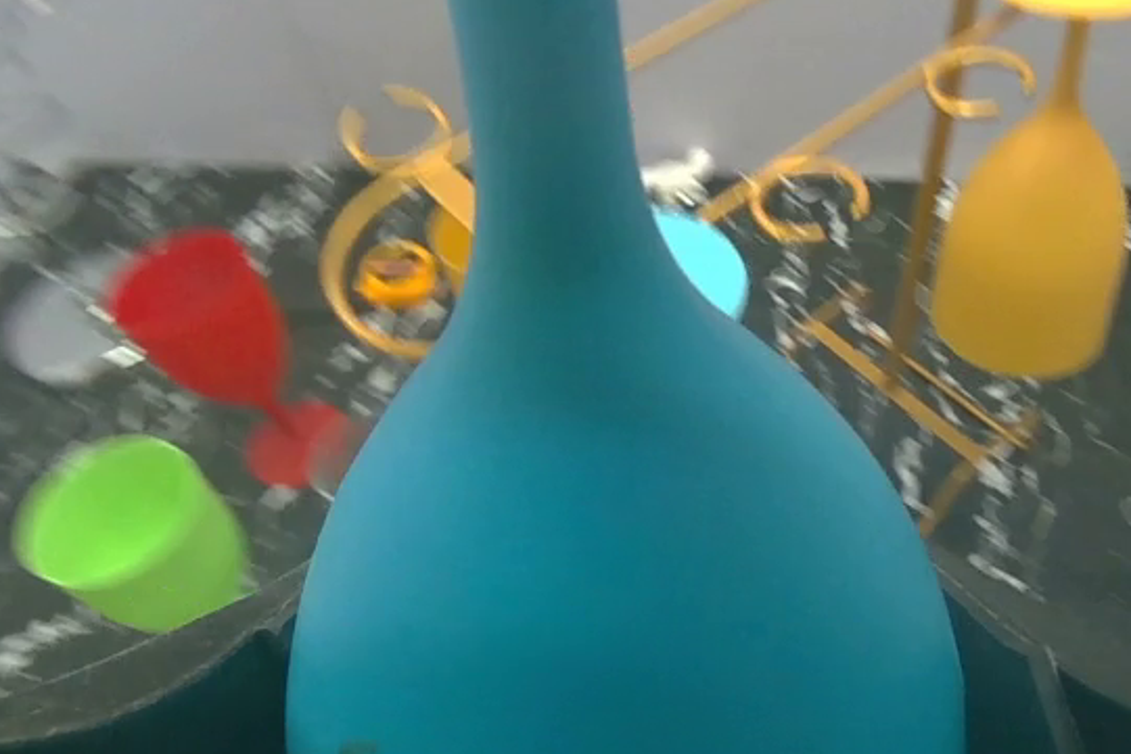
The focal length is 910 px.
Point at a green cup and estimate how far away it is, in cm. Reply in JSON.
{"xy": [126, 531], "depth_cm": 46.8}
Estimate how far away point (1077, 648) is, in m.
0.085
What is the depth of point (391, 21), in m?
0.733
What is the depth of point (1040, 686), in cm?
8.1
